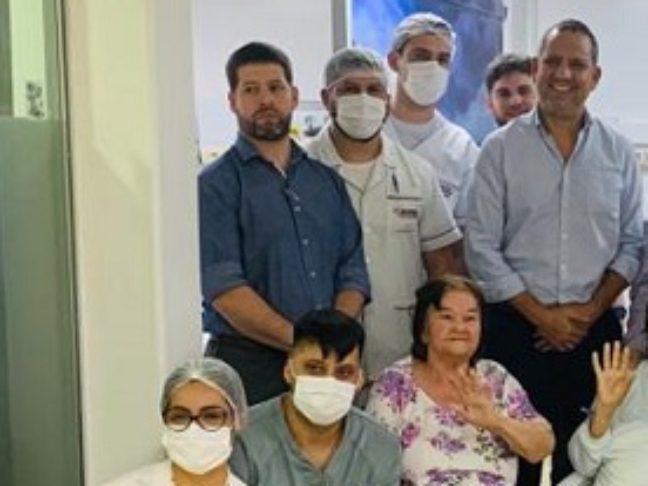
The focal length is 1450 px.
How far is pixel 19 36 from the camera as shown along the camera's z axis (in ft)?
10.9

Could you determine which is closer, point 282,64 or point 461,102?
point 282,64

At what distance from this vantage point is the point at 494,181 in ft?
13.4

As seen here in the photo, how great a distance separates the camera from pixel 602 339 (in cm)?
410

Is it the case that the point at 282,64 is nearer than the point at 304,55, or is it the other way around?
the point at 282,64

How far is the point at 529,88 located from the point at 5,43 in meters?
2.25

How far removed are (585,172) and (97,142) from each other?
1365 mm

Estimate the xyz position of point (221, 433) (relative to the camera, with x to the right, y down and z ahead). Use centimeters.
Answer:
(-20, 39, 301)

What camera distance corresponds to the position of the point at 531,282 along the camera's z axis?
405 centimetres

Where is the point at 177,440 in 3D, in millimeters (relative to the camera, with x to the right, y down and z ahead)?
(-291, 400, 3010)

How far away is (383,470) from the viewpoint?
340 centimetres

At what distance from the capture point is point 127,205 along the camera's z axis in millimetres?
3404

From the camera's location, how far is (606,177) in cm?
403

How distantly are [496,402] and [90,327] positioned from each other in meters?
0.99

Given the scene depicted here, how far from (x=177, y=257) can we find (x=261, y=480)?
550 millimetres

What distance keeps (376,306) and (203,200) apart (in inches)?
22.7

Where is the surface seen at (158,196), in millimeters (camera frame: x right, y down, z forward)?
(-360, -101, 3383)

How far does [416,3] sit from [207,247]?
295 cm

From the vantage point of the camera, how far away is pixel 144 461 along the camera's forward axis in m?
3.42

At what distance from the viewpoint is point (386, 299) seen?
4.11m
